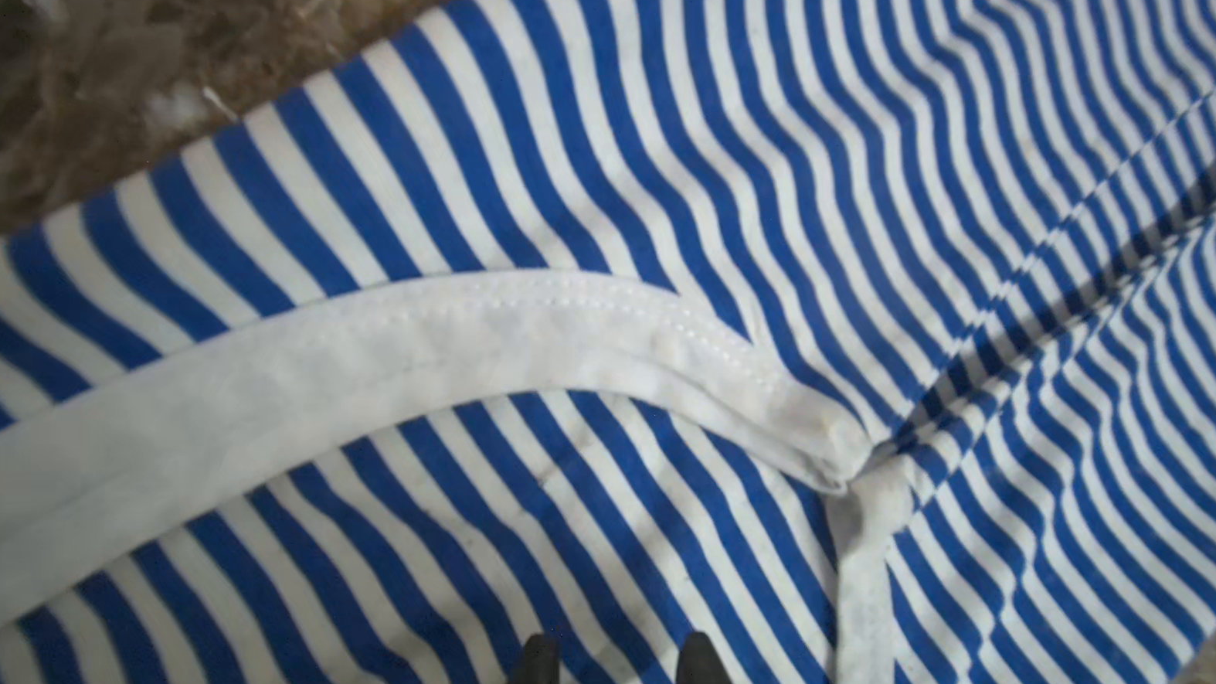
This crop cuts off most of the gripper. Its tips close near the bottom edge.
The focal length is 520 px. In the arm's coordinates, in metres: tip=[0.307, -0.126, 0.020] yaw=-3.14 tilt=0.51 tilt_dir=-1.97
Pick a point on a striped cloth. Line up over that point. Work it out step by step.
Striped cloth: at (791, 193)
Where the gripper would land: (613, 644)
Error right in the picture ≈ 0.037 m
Error up in the picture ≈ 0.083 m
Picture right, in the arm's axes = (cos(yaw), sin(yaw)) = (cos(-3.14), sin(-3.14)) = (-1.000, -0.002)
Picture up, in the arm's axes = (-sin(yaw), cos(yaw)) = (0.002, -1.000)
Move = error right * picture right + error up * picture up = 0.037 * (-1.000, -0.002) + 0.083 * (0.002, -1.000) = (-0.037, -0.083) m
Target = tip + move = (0.307, -0.126) + (-0.037, -0.083) = (0.270, -0.209) m
Distance to move = sqrt((-0.037)^2 + (-0.083)^2) = 0.091 m
Already lined up (within 0.02 m)? 0.091 >= 0.02, so no
